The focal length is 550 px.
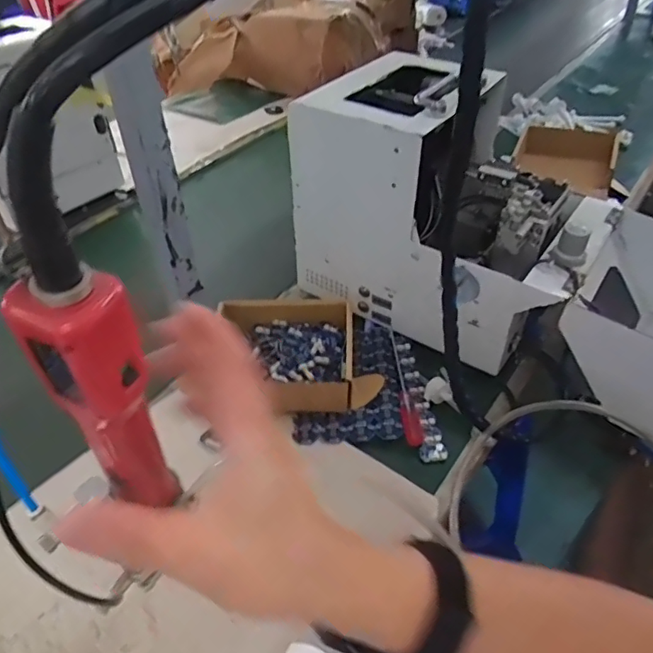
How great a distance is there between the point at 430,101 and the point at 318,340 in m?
0.29

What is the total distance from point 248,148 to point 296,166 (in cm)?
72.5

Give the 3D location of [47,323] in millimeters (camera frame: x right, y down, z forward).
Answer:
(-100, -1, 197)

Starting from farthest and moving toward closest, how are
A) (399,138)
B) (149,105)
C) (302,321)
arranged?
(302,321) → (399,138) → (149,105)

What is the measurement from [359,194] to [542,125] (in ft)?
2.29

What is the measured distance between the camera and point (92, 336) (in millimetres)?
210

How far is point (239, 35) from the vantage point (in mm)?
1266

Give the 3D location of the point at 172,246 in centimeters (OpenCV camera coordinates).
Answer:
(-15.2, -7.9, 54.3)

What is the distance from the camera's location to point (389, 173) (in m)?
0.57

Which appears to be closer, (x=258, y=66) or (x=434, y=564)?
(x=434, y=564)

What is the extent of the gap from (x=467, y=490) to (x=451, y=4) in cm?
143.0

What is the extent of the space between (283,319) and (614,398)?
1.272 ft

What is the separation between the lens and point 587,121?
1.24 meters

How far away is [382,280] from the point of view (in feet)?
2.20

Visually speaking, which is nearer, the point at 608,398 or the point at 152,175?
the point at 152,175

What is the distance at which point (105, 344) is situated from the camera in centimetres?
21.7

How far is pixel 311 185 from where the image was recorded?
0.64 meters

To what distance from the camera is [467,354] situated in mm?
658

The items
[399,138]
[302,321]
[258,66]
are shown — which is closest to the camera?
[399,138]

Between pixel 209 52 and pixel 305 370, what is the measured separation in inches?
40.41

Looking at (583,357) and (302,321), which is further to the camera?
(302,321)

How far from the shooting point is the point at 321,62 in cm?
117.7

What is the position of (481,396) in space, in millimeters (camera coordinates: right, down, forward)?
(186, 83, 657)
